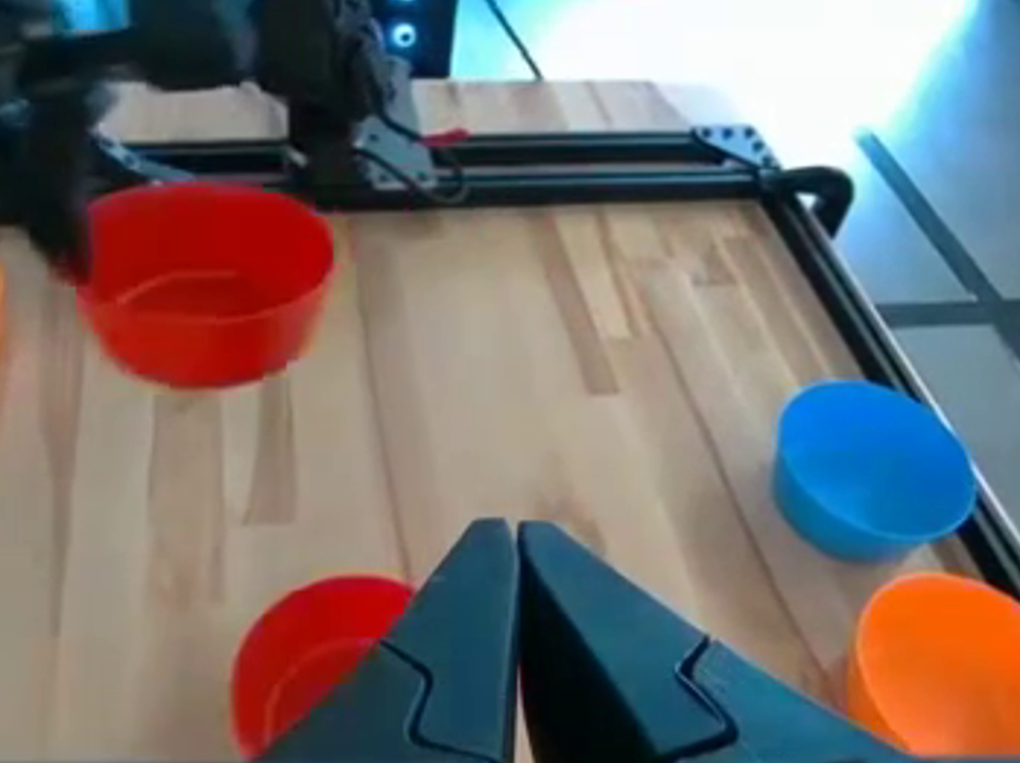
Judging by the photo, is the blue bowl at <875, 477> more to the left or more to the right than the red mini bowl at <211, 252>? right
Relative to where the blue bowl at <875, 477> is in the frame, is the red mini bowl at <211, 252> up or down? up
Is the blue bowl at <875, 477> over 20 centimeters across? No
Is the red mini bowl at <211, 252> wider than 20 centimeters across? No
